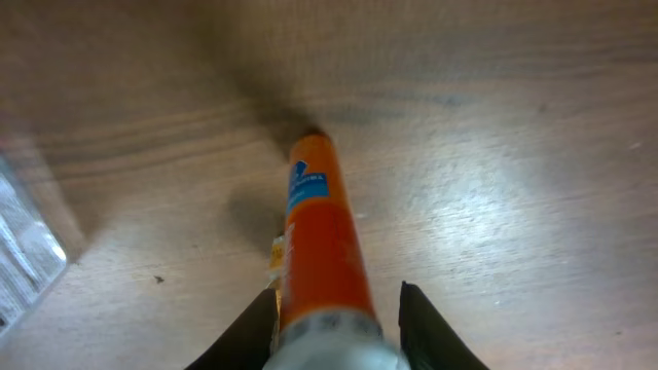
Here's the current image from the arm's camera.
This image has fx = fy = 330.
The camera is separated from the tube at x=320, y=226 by 10.7 centimeters.
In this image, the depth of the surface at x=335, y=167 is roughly 15.4 centimeters.
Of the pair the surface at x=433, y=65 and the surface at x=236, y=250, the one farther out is the surface at x=236, y=250.
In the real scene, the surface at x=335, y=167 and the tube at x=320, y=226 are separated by 5.2 centimeters, point to point.
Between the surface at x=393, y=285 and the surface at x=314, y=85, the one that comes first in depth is the surface at x=314, y=85.
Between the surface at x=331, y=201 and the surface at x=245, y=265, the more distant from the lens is the surface at x=245, y=265.
